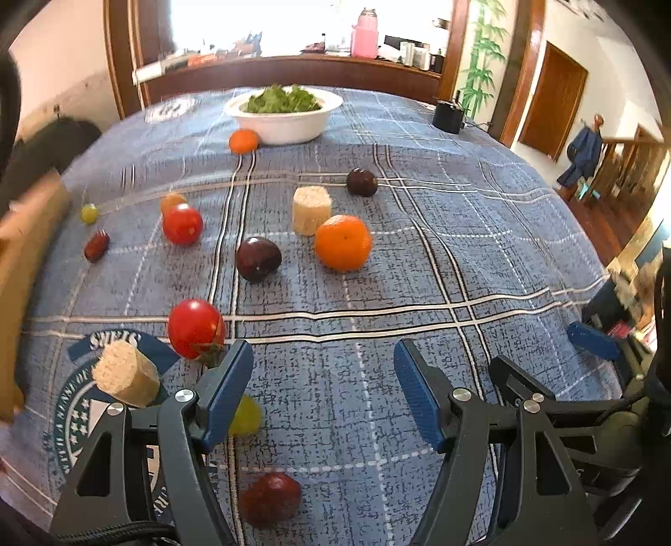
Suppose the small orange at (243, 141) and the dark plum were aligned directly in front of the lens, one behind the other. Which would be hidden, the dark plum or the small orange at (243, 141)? the small orange
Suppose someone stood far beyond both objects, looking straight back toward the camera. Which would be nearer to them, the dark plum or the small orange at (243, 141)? the small orange
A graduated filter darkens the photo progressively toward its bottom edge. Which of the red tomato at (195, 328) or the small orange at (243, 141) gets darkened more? the red tomato
